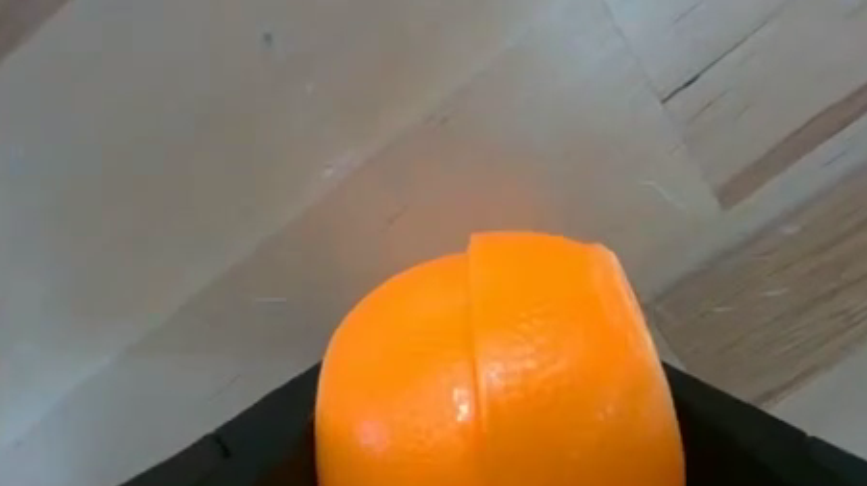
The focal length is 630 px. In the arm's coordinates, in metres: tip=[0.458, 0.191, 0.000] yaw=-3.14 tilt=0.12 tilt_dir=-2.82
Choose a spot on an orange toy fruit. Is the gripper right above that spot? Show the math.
Orange toy fruit: at (496, 431)
Going straight down, the gripper lands at: (502, 388)
Gap right in the image: about -0.008 m
Gap up in the image: about 0.014 m (as if seen from straight overhead; perspective puts the point's pixel below the landing spot)
Image right, in the arm's axes = (cos(yaw), sin(yaw)) = (cos(-3.14), sin(-3.14)) = (-1.000, -0.002)
Image up, in the arm's axes = (-sin(yaw), cos(yaw)) = (0.002, -1.000)
Move = gap right * image right + gap up * image up = -0.008 * (-1.000, -0.002) + 0.014 * (0.002, -1.000) = (0.008, -0.014) m
Goal = tip + move = (0.458, 0.191) + (0.008, -0.014) = (0.466, 0.177) m
Distance to move = sqrt(0.008^2 + (-0.014)^2) = 0.016 m
Lined up (within 0.02 m)? 0.016 < 0.02, so yes
